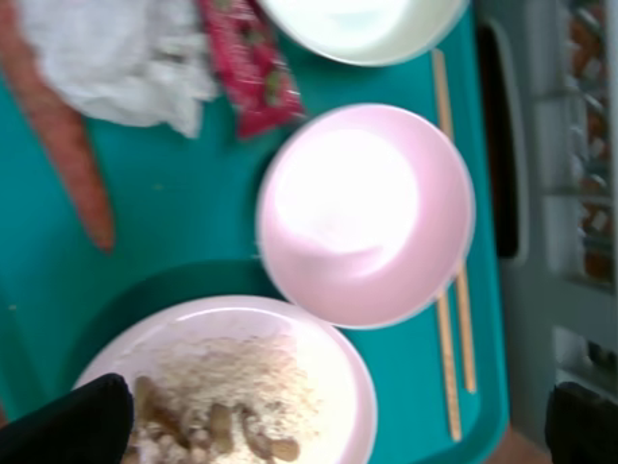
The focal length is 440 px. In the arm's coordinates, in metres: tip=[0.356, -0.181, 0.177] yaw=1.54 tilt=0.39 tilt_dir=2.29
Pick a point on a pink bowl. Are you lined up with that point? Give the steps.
Pink bowl: pixel (364, 211)
Spot straight below the gripper: (264, 262)
Error right in the image: about 0.067 m
Error up in the image: about 0.019 m
Image right, in the arm's axes = (cos(yaw), sin(yaw)) = (cos(1.54), sin(1.54)) = (0.031, 1.000)
Image up, in the arm's axes = (-sin(yaw), cos(yaw)) = (-1.000, 0.031)
Move = error right * image right + error up * image up = 0.067 * (0.031, 1.000) + 0.019 * (-1.000, 0.031) = (-0.017, 0.068) m
Target = tip + move = (0.356, -0.181) + (-0.017, 0.068) = (0.339, -0.113) m
Length of the move = sqrt((-0.017)^2 + 0.068^2) = 0.070 m
Lined up (within 0.02 m)? 0.070 >= 0.02, so no
